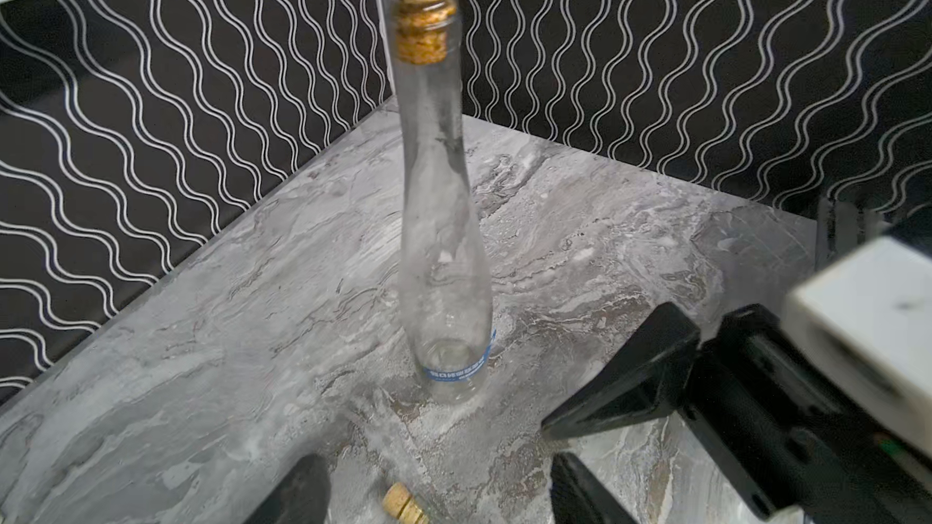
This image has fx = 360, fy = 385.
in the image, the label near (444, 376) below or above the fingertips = above
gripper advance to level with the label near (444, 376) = 17 centimeters
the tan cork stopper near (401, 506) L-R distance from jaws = left 3 centimeters
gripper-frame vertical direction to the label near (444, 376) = down
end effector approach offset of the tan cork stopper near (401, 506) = 12 centimeters
